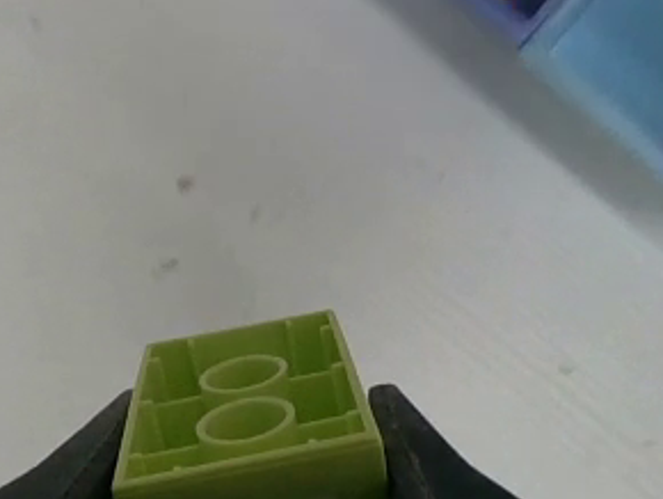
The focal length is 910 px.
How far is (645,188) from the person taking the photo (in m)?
0.255

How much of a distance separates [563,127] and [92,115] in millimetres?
144

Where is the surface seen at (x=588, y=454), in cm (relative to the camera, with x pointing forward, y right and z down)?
(27.1, 7.7, 6.1)

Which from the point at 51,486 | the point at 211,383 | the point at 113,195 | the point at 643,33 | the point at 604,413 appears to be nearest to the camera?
the point at 51,486

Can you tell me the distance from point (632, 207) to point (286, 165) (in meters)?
0.100

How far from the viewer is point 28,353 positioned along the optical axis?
30.5 cm

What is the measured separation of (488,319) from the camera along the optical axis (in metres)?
0.270

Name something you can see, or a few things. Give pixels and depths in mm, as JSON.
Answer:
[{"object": "lime brick", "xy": [241, 422], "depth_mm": 121}]

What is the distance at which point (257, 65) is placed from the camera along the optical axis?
0.272 metres

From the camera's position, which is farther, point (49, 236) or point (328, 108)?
point (49, 236)

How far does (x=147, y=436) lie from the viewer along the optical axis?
12.3cm

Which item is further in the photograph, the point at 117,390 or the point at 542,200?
the point at 117,390

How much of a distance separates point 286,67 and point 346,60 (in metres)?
0.018

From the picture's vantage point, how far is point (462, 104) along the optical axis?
0.262 metres

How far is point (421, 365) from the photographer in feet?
0.909

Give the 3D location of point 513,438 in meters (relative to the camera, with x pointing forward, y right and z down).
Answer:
(0.275, 0.055, 0.057)

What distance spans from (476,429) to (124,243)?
0.413 feet

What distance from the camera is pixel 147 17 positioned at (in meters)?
0.277
